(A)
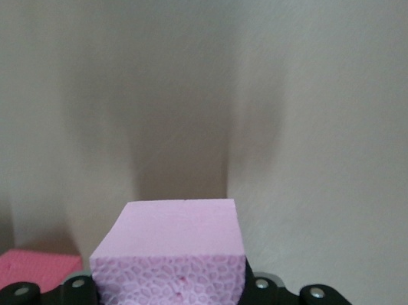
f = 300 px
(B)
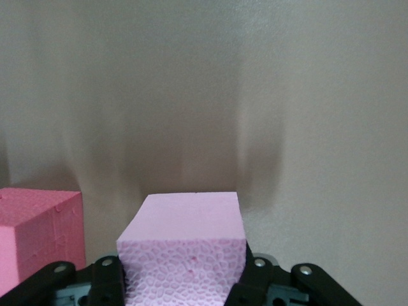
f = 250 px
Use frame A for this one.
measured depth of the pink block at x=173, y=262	11.3 centimeters
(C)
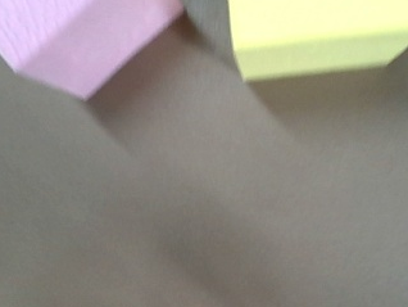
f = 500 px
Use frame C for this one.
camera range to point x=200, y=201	21.9 centimeters
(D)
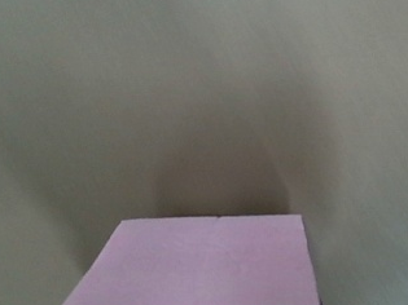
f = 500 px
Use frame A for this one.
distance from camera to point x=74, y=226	21.8 centimeters
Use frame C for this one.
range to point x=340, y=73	21.2 centimeters
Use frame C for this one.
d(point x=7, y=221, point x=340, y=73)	16.4 centimeters
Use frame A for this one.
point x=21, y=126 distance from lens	20.8 centimeters
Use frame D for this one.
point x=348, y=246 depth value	17.3 centimeters
